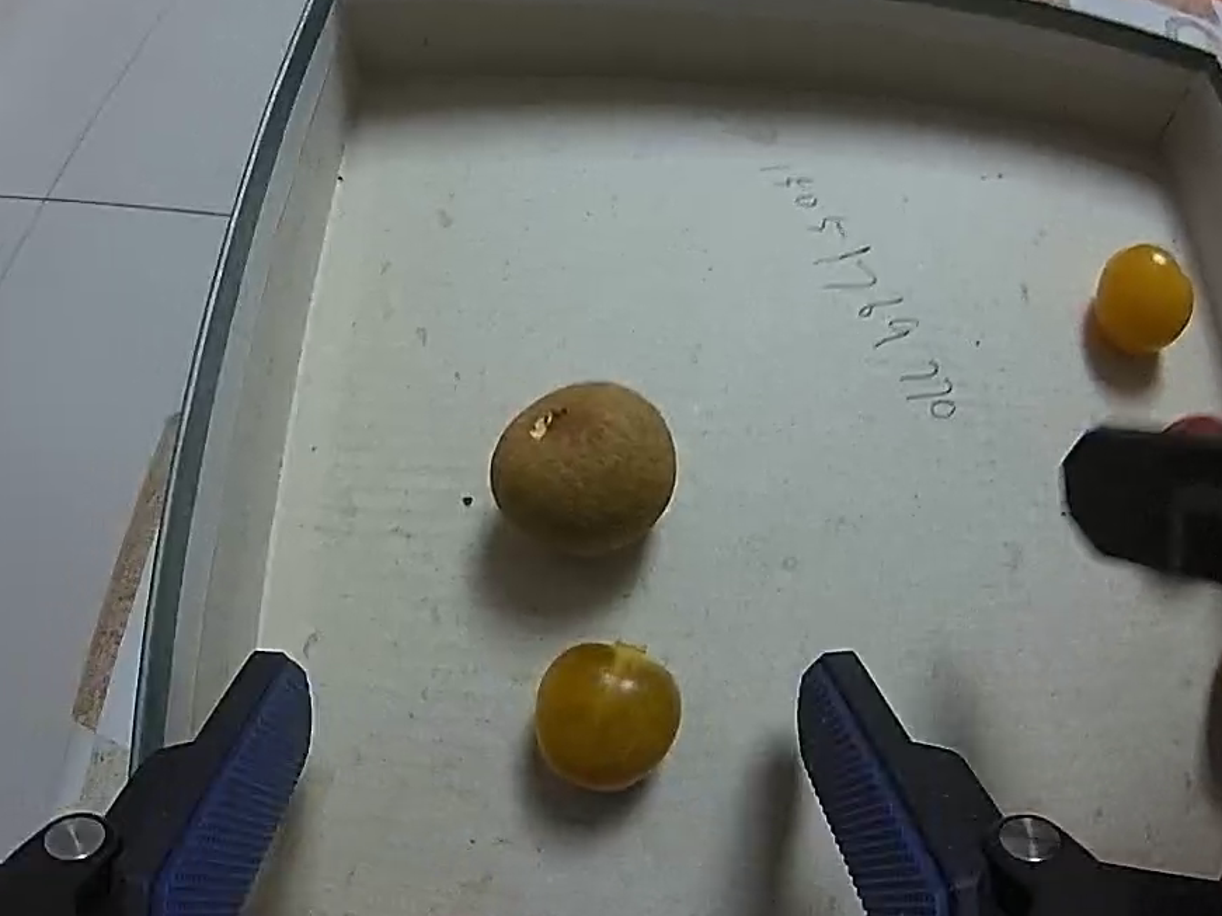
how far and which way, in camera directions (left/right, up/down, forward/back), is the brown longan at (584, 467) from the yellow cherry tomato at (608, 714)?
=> left 0.3 centimetres / up 3.4 centimetres / forward 0.8 centimetres
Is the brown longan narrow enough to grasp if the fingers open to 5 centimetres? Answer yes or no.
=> yes
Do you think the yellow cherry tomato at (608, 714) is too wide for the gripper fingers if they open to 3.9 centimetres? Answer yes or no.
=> no
